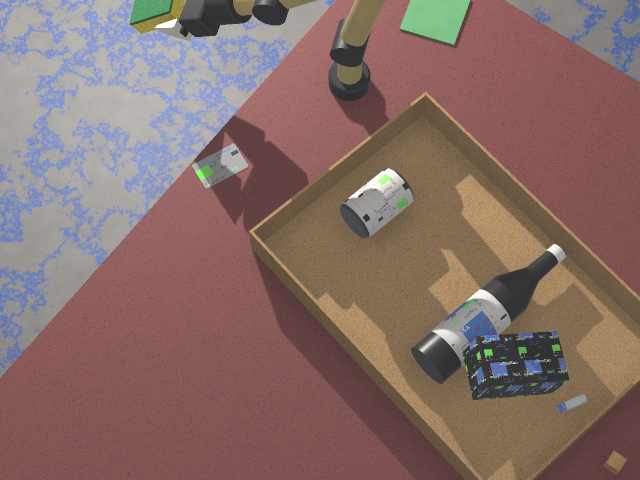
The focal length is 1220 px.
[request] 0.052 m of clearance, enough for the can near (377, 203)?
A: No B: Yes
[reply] A
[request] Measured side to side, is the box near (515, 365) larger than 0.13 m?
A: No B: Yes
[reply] A
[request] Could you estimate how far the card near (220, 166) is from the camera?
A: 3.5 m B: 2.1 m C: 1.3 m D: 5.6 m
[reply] B
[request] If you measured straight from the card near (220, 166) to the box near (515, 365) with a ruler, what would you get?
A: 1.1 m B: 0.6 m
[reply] B
